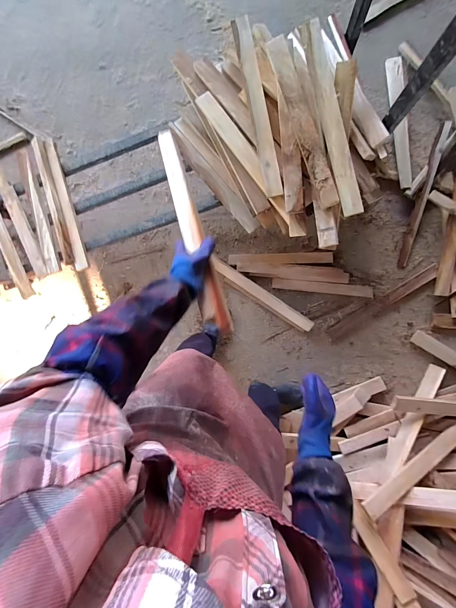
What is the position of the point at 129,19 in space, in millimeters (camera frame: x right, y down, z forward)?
(-462, -1343, 1357)

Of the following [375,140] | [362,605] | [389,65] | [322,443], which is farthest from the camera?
[389,65]

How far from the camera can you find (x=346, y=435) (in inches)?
47.20

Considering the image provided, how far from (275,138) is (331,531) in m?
1.007

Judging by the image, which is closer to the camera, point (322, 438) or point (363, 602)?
point (363, 602)

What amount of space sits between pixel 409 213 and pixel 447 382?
70.4 cm

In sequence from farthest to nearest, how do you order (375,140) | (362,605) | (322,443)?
(375,140)
(322,443)
(362,605)

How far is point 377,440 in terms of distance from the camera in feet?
3.765

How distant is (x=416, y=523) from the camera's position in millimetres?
1125

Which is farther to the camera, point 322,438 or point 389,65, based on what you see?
point 389,65

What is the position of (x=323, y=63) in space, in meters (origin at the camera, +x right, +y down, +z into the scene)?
(0.267, -0.676, 0.809)

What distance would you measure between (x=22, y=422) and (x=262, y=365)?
116.9 centimetres

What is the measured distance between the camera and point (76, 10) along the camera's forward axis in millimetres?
1393

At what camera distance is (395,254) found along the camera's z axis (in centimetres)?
115.8

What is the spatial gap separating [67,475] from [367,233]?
1.310 metres

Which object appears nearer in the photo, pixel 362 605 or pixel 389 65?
pixel 362 605

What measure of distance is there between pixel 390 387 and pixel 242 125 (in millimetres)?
1163

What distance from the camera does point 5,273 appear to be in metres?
1.260

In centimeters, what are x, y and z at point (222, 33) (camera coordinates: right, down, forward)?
(-2.3, -118.6, 126.0)

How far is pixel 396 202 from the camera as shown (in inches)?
45.24

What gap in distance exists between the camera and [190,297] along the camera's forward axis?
1.685 ft

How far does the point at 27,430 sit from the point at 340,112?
1.009m

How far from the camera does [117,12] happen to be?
1.375m
